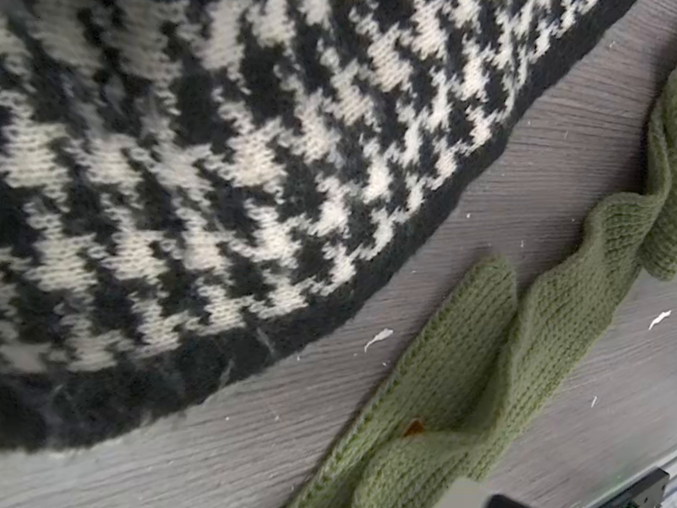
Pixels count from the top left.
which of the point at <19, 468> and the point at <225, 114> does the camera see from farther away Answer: The point at <19, 468>.
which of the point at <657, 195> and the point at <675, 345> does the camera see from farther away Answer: The point at <675, 345>.
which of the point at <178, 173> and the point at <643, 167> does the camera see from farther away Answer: The point at <643, 167>.
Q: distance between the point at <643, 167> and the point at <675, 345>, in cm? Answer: Approx. 21.1 cm.
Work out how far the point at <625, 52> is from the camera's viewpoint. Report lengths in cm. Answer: Approx. 28.8 cm.
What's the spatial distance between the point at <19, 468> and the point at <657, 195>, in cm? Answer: Approx. 31.7 cm.
